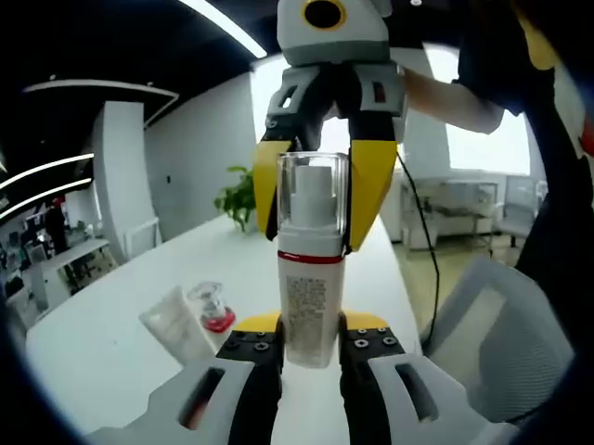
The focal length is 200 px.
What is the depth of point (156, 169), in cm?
285.0
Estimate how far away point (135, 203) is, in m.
2.009
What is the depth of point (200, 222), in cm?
289.7
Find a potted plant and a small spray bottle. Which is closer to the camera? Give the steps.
Potted plant: pixel (236, 201), depth ≈ 91.7 cm
Small spray bottle: pixel (312, 178), depth ≈ 7.3 cm
Comparison: 7.3 < 91.7
Answer: small spray bottle
